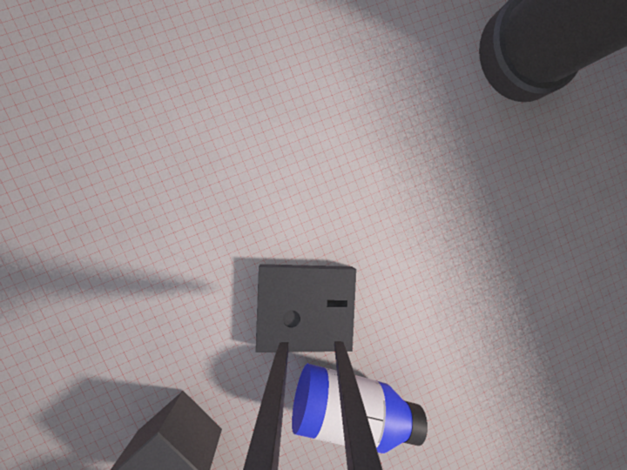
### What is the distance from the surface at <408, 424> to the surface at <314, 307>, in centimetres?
12 centimetres

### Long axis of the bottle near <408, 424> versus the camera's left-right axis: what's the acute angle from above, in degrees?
17°

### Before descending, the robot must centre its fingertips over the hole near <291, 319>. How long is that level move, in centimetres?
1 centimetre

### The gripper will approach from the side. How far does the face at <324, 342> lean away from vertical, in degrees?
90°

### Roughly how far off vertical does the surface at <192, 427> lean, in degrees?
0°

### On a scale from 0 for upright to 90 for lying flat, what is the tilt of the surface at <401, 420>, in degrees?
49°

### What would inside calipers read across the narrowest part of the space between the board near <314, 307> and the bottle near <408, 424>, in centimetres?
1 centimetre

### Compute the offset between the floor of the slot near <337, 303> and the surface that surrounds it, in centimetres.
1 centimetre

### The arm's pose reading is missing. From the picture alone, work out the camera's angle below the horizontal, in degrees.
83°

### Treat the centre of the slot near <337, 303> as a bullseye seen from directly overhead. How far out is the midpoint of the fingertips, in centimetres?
3 centimetres

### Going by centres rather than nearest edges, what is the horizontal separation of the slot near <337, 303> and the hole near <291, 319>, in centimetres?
4 centimetres

